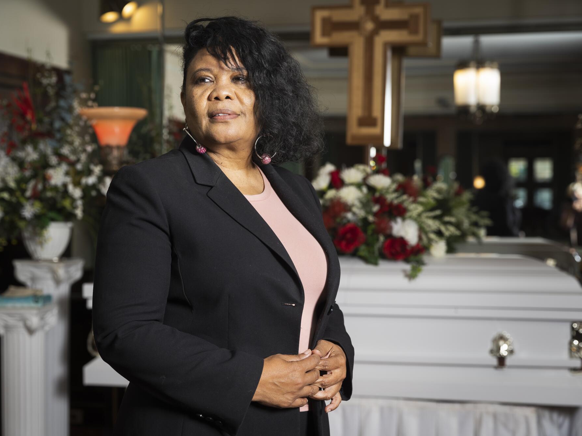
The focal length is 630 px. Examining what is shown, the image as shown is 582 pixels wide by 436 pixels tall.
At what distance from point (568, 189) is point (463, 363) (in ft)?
4.94

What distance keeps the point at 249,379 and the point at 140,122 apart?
8.74 feet

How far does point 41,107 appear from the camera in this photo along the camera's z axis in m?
3.61

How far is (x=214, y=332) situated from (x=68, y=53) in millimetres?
3008

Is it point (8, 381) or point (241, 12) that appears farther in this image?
point (241, 12)

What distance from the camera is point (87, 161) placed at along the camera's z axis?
3.03m

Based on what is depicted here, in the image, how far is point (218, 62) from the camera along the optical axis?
124 cm

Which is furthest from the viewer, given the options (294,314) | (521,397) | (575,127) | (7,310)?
(575,127)

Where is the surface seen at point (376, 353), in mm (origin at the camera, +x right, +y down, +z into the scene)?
(317, 506, 2342)

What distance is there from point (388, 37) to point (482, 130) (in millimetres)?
719

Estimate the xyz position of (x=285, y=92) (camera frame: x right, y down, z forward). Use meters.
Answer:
(-0.01, -0.27, 1.32)

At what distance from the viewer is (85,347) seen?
3.77 meters

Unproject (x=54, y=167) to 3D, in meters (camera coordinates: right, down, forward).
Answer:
(-1.09, -0.23, 2.88)

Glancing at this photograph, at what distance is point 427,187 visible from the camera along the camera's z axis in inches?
128

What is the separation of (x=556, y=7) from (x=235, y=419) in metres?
3.10

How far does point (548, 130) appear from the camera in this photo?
131 inches

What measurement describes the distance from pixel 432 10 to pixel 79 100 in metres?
2.05

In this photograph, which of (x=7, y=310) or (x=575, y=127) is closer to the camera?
(x=7, y=310)

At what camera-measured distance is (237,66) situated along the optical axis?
1251 millimetres

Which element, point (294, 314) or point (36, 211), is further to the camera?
point (36, 211)

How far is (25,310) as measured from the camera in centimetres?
277

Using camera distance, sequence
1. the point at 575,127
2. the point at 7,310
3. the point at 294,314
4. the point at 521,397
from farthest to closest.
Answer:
the point at 575,127 → the point at 7,310 → the point at 521,397 → the point at 294,314

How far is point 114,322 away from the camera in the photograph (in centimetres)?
106
